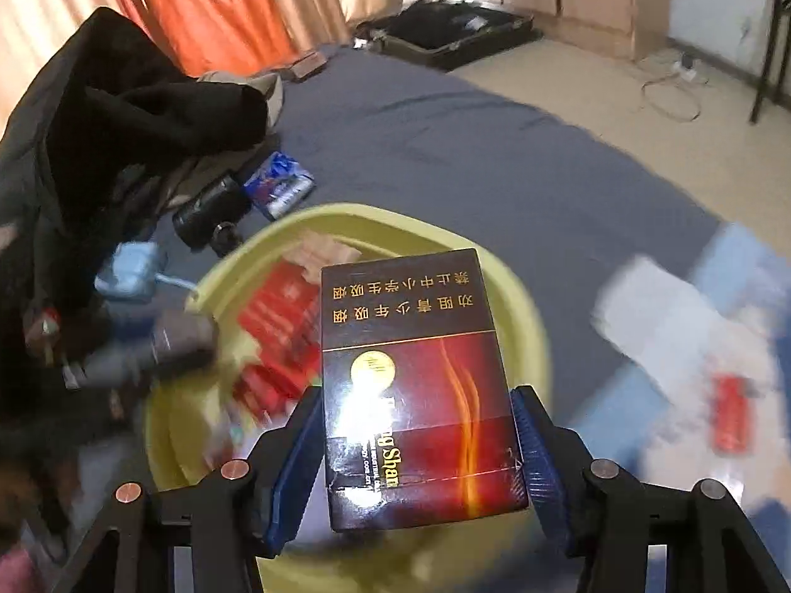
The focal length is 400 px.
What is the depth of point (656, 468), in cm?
15.7
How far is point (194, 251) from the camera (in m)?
0.392
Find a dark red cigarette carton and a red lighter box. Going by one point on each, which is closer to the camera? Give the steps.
Dark red cigarette carton: pixel (414, 387), depth: about 11.1 cm
Red lighter box: pixel (735, 419), depth: about 15.7 cm
Depths: 11.1 < 15.7
Closer to the camera: dark red cigarette carton
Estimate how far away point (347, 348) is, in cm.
11.8
